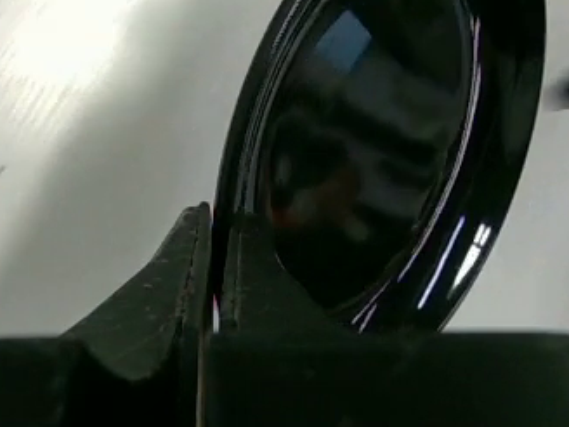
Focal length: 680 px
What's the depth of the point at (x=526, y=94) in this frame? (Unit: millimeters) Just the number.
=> 220
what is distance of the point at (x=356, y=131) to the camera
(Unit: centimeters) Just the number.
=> 18.5
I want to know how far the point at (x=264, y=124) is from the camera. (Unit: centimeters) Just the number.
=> 13.9
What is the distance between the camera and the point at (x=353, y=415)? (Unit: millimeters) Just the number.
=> 32
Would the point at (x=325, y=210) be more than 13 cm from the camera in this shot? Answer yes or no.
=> yes
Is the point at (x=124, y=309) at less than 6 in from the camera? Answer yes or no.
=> yes
